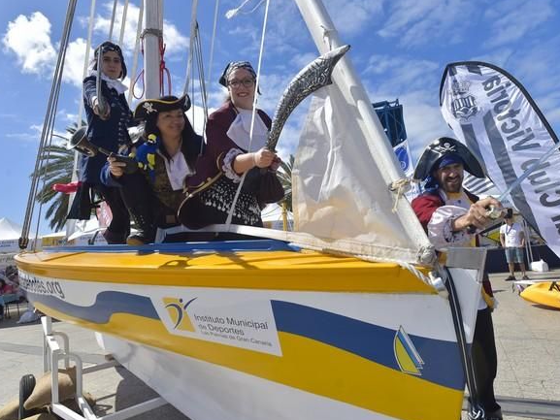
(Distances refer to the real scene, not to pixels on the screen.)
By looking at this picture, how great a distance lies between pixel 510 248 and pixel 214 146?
28.6 ft

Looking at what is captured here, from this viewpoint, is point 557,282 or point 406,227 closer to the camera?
point 406,227

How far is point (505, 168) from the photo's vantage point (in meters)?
4.11

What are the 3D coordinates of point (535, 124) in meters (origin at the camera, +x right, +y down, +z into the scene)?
(2.58, -0.86, 3.92)

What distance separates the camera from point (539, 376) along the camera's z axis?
301cm

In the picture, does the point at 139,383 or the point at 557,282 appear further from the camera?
the point at 557,282

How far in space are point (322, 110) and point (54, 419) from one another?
2.73 metres

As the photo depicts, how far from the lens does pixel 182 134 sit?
2.81 meters

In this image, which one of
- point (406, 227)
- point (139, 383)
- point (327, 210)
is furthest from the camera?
point (139, 383)

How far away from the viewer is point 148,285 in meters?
1.97

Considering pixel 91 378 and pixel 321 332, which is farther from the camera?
pixel 91 378

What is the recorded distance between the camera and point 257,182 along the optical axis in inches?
93.3

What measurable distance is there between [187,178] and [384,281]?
1.55 meters

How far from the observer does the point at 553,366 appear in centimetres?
321

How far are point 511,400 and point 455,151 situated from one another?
5.74 ft

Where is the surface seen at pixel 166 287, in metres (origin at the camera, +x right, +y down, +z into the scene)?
(-0.53, 0.37, 1.88)

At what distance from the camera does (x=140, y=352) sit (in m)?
2.87

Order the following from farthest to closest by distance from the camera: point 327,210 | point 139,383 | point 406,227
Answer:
1. point 139,383
2. point 327,210
3. point 406,227

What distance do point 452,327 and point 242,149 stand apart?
148 cm

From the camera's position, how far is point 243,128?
88.0 inches

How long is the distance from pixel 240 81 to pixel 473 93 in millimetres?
3485

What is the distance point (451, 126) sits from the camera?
4.89 metres

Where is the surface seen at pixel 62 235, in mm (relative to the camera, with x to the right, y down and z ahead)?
(-6727, 785, 12500)
